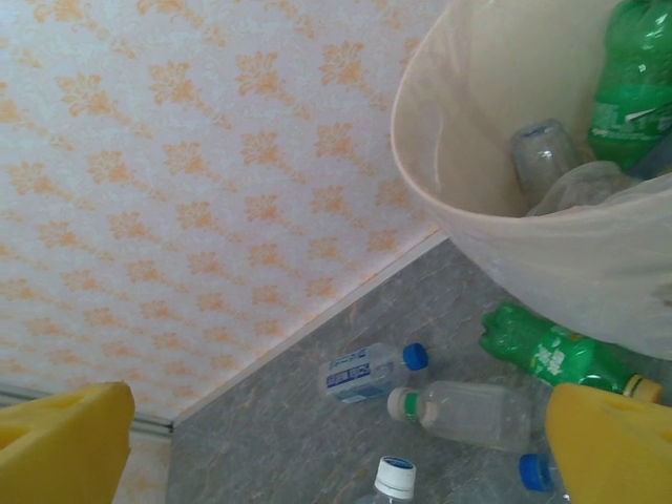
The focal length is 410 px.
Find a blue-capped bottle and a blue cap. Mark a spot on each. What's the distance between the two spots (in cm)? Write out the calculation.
Blue-capped bottle: pixel (368, 373), depth ≈ 53.2 cm
Blue cap: pixel (532, 466), depth ≈ 37.2 cm
Gap in the image plane ≈ 14.5 cm
Depth gap = 53.2 − 37.2 = 16.0 cm
Total distance = √(gap in the image plane² + depth gap²) = √(14.5² + 16.0²) = 21.6 cm
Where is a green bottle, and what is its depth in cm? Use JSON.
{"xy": [559, 356], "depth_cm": 38.0}
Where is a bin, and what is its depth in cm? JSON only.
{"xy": [500, 65], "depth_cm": 35.9}
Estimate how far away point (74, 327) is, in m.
0.696
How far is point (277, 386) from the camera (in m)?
0.733
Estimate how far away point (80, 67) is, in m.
0.421
